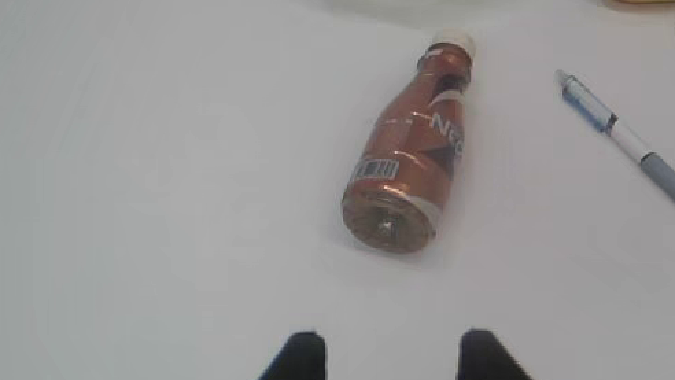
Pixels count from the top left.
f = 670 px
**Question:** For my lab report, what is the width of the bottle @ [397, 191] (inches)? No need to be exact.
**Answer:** about 2 inches

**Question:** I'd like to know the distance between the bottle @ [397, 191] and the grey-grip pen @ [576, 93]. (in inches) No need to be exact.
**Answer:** about 7 inches

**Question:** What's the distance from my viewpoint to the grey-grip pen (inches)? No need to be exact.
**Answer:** about 19 inches

